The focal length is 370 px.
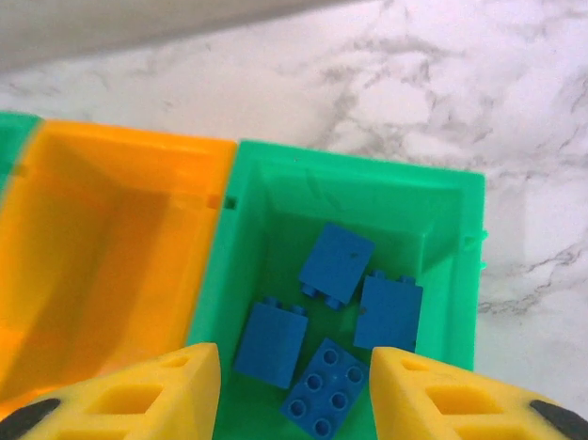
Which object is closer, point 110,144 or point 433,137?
point 110,144

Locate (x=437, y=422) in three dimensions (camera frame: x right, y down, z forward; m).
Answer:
(0.023, 0.032, 0.058)

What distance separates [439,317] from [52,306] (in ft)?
0.743

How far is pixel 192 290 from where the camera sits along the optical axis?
0.557ft

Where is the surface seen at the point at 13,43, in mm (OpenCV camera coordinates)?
(-250, -158, 328)

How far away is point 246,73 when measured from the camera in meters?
0.299

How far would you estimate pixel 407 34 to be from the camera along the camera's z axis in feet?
0.960

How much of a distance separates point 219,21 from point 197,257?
0.250 meters

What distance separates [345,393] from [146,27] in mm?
342

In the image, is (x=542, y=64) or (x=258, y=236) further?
(x=542, y=64)

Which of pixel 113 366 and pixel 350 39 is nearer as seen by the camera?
pixel 113 366

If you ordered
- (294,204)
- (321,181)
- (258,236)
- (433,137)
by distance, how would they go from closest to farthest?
(321,181), (258,236), (294,204), (433,137)

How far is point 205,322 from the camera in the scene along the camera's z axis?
0.538ft

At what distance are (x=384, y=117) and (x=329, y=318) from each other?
0.150 metres

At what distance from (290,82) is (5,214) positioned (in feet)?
0.682

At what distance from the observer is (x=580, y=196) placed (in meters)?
0.239

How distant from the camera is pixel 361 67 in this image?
288 millimetres

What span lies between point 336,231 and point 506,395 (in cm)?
15.3

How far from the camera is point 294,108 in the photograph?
28.4 cm

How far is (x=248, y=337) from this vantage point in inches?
7.99

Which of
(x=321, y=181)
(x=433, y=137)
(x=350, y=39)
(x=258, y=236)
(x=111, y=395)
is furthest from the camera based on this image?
(x=350, y=39)

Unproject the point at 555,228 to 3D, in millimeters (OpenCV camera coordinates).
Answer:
(167, 6, 235)

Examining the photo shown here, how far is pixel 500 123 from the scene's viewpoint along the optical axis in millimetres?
261
